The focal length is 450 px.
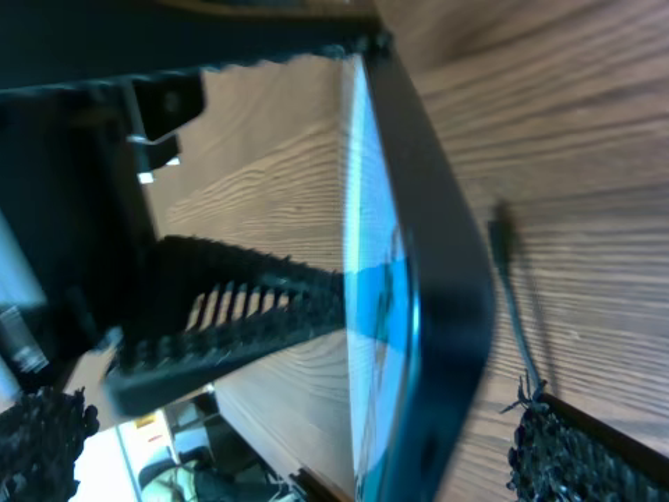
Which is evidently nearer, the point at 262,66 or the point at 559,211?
the point at 559,211

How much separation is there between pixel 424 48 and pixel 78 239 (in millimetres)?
188

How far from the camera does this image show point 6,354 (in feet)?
0.348

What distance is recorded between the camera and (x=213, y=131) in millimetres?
520

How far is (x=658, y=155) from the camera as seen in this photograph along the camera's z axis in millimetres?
158

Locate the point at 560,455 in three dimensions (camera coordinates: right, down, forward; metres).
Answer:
(0.041, 0.037, 0.084)

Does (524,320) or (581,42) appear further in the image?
(524,320)

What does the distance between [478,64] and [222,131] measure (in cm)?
35.2

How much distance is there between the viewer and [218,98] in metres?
0.484

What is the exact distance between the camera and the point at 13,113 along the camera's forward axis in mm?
85

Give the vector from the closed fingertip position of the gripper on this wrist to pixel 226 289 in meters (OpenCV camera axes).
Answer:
(-0.030, -0.022, 0.055)

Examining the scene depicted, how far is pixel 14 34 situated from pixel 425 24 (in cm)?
19.8

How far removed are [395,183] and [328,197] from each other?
10.88 inches

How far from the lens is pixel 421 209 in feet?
0.214

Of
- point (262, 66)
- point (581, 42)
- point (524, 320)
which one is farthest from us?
point (262, 66)

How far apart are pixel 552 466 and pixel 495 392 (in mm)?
174

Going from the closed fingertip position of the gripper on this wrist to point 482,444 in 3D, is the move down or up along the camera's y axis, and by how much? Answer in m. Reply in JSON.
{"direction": "down", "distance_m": 0.079}

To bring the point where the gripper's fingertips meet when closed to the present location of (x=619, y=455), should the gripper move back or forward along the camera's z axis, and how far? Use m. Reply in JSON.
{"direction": "back", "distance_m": 0.024}

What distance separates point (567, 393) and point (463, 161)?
0.119 metres

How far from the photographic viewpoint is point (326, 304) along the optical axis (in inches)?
5.09

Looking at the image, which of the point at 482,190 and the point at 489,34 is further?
the point at 482,190

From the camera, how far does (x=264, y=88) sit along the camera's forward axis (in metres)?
0.384

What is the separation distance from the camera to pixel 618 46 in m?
0.159

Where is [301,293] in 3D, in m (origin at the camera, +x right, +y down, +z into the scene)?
(-0.010, 0.013, 0.135)

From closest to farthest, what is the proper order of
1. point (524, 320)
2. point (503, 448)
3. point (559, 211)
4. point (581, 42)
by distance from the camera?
point (581, 42) < point (559, 211) < point (524, 320) < point (503, 448)

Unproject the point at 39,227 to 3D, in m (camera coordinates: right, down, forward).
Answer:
(-0.065, -0.005, 0.095)

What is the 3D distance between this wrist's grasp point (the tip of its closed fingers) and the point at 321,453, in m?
0.444
